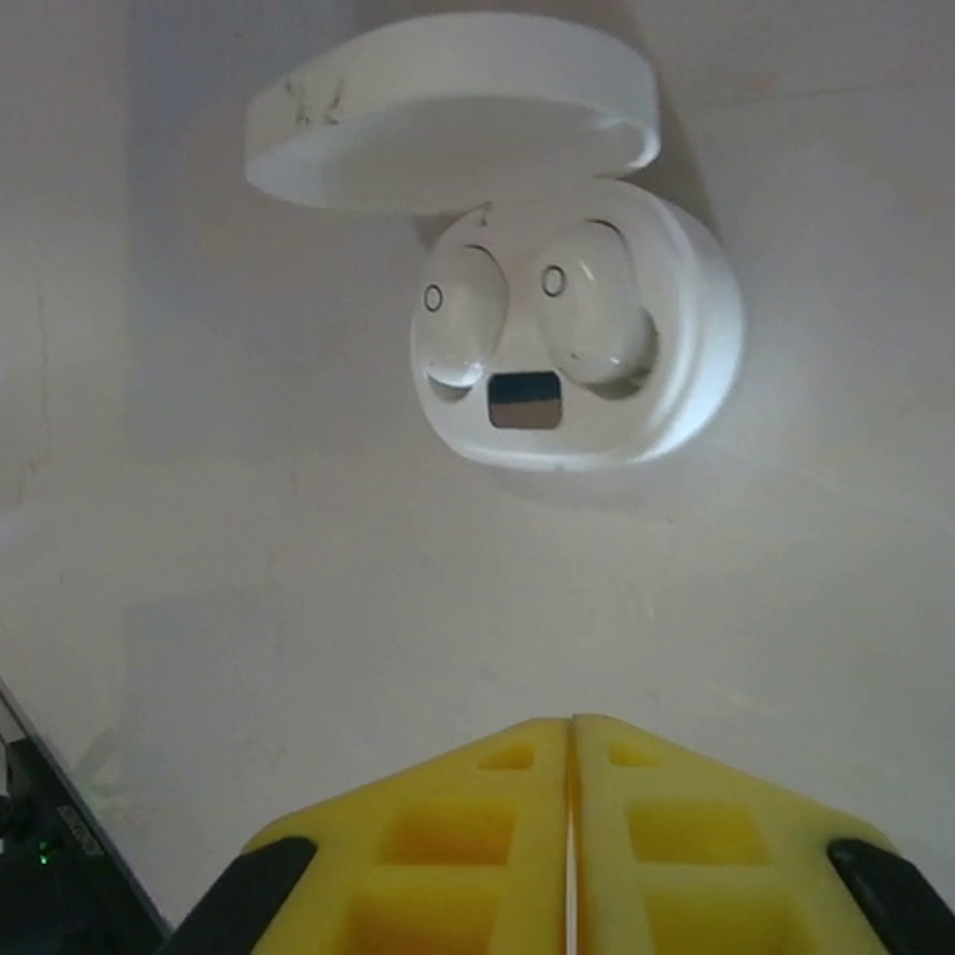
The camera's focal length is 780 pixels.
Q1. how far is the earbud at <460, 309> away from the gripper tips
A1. 68 mm.

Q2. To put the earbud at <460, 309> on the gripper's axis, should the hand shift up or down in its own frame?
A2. Up.

